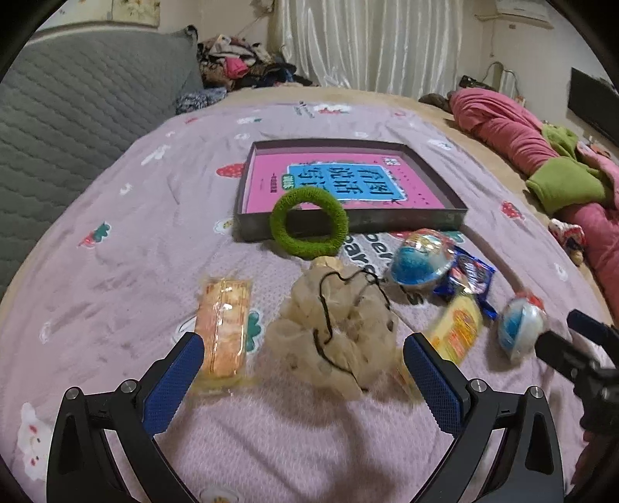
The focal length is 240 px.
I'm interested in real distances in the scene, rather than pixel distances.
* **d(pixel x=288, y=293, pixel x=376, y=173):** 27.5 centimeters
* **d(pixel x=319, y=225, pixel x=311, y=361):** 17.3 centimeters
* **d(pixel x=469, y=181, pixel x=369, y=340):** 43.9 centimeters
* **pixel x=369, y=340 depth value:** 14.5 centimeters
